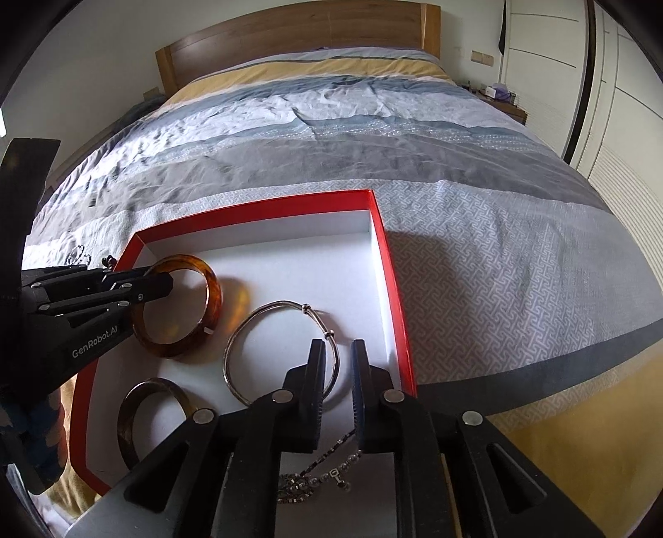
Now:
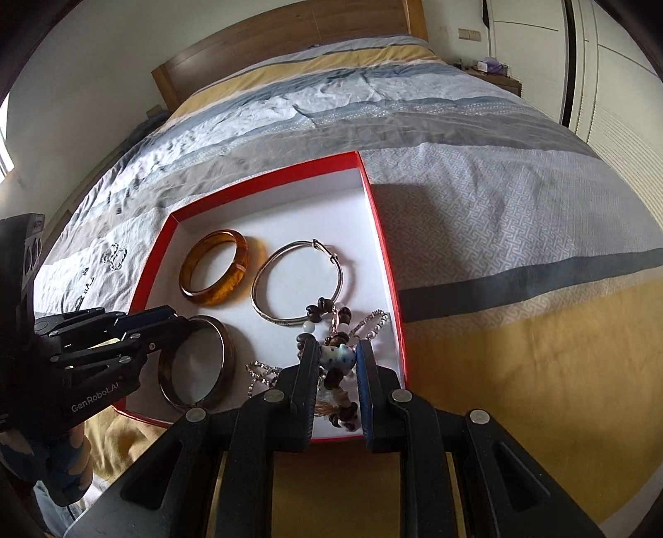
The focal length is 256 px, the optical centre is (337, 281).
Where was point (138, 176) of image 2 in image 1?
[119, 164]
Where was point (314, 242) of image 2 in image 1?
[305, 308]
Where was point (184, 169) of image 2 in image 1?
[165, 166]
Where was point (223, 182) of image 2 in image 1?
[202, 193]
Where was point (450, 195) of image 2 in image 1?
[473, 257]
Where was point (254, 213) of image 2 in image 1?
[235, 246]
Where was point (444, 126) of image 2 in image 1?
[464, 160]
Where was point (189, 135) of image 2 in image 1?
[179, 125]
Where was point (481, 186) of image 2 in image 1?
[507, 247]
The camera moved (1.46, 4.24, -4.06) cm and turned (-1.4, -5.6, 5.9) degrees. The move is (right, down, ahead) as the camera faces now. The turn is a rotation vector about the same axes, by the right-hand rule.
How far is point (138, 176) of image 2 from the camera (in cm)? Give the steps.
Match in image 1: (119, 164)
Lens distortion: too large to triangulate
Estimated depth ≈ 53.6 cm
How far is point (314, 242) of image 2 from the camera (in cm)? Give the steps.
Match in image 1: (305, 308)
Lens distortion: small
Corrected for the turn = (305, 308) rotated by (1.4, 5.6, -5.9) degrees = (333, 303)
Disparity in y = 303 − 242 = 61 px
Pixels from centre = 303 − 281 = 22 px
Depth = (focal length × move down − pixels from centre × move ahead) ÷ disparity = (256 × 4.24 − 22 × (-4.06)) ÷ 61 = (1085.44 − (-89.32)) ÷ 61 = 1174.76 ÷ 61 = 19.3 cm
